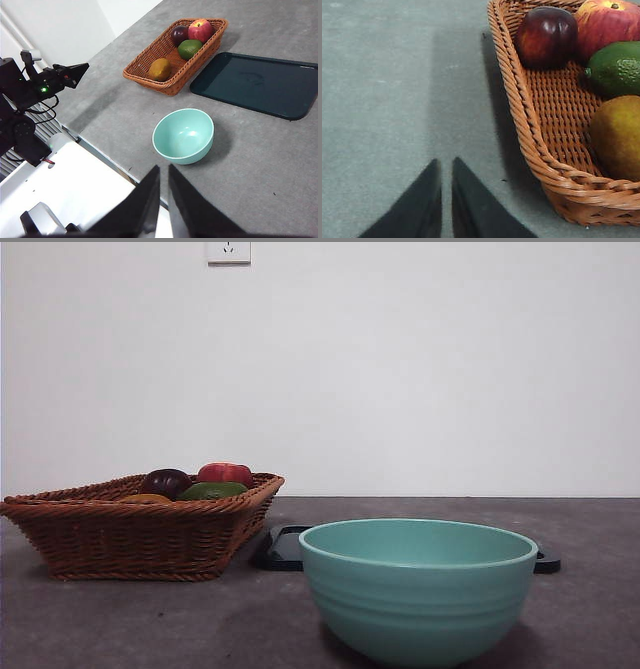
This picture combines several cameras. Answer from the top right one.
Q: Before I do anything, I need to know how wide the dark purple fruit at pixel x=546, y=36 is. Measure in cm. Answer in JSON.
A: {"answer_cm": 6}
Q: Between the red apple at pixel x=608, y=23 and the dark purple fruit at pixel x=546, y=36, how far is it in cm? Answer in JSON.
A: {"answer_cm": 6}
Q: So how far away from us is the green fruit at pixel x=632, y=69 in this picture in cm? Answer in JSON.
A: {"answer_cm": 33}
